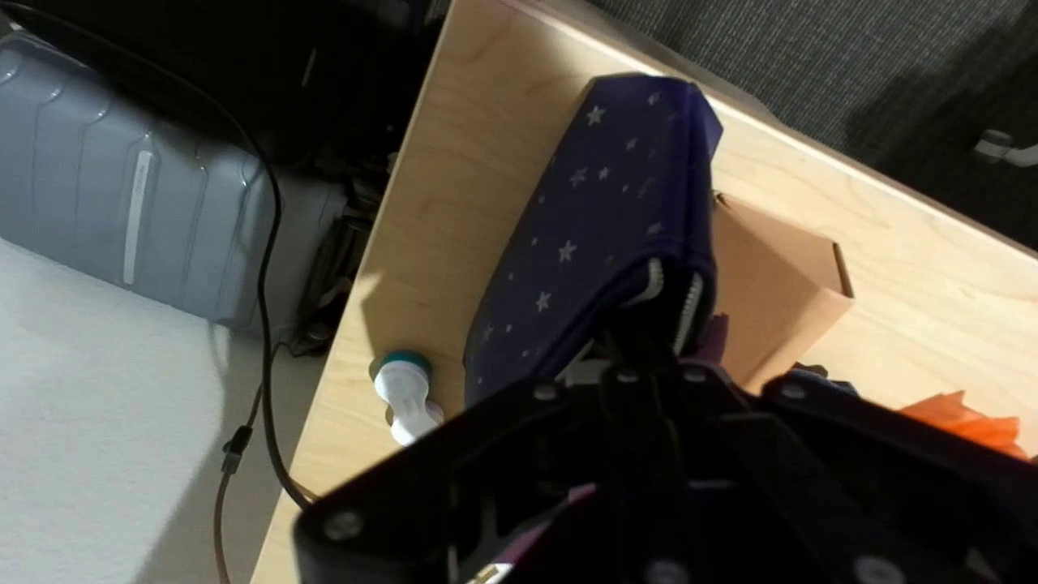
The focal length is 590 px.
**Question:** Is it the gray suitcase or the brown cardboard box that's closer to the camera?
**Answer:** the brown cardboard box

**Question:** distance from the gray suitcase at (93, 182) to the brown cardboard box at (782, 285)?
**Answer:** ~991 millimetres

